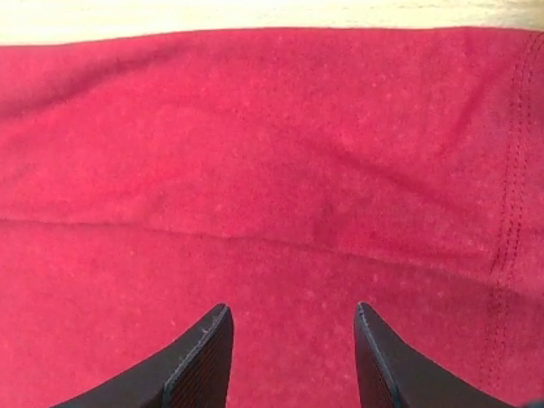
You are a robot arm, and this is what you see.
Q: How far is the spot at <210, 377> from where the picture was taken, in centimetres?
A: about 11.5 centimetres
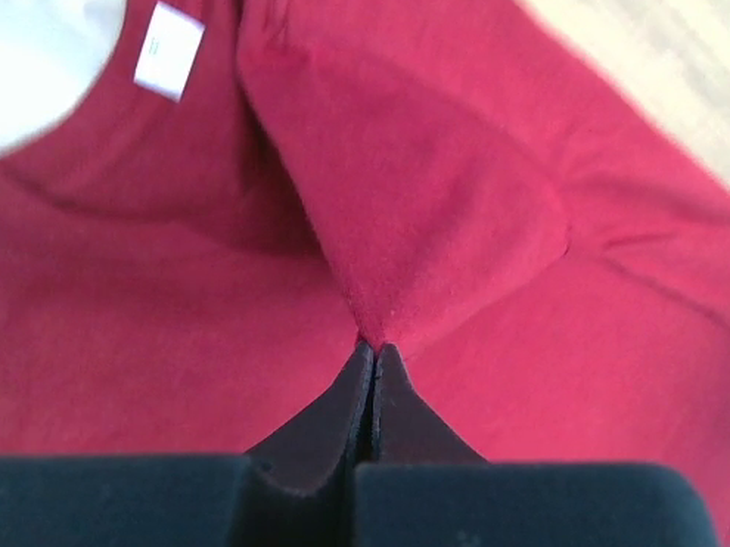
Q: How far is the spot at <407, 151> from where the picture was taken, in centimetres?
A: about 27.1 centimetres
